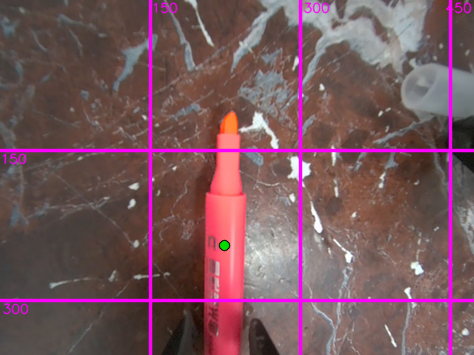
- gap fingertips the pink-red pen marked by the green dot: 3.8 cm.
